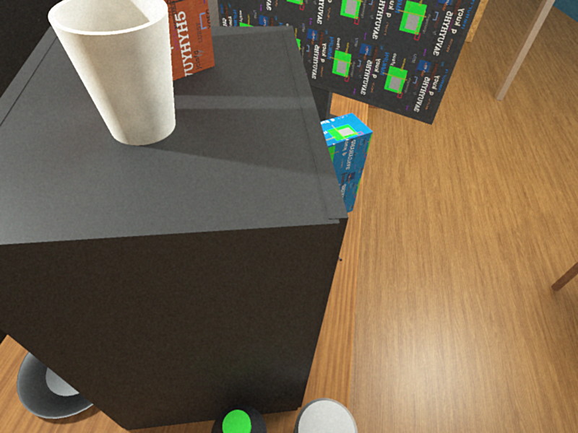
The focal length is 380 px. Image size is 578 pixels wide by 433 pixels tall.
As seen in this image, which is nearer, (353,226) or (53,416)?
(53,416)

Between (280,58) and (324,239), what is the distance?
21.2 centimetres

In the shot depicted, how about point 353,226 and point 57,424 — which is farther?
point 353,226

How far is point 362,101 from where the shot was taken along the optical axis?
2.853 feet

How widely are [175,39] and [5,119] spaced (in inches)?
5.65

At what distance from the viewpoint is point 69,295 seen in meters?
0.257

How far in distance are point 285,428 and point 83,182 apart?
45.4 cm

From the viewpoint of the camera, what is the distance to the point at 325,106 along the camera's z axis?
94.0cm

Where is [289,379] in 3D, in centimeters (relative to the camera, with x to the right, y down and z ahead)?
(0.0, 19.3, 44.4)

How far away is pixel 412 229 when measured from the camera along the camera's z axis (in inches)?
63.27

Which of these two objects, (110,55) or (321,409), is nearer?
(110,55)

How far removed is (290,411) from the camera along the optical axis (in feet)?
1.806

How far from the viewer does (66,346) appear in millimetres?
312

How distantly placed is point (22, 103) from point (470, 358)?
1371 mm

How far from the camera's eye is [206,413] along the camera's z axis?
508 mm

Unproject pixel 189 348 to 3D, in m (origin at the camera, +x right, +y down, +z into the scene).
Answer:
(-0.091, 0.121, 0.345)

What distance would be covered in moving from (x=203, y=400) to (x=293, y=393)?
0.114 meters

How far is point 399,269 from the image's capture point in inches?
57.89

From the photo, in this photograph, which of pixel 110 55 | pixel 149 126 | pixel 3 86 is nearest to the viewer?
pixel 110 55

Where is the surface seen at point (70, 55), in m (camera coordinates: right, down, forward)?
(-0.129, -0.095, 0.224)

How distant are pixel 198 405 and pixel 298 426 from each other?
133 mm

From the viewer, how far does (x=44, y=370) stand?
0.568m

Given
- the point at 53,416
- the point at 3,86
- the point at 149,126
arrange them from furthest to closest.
the point at 3,86 → the point at 53,416 → the point at 149,126
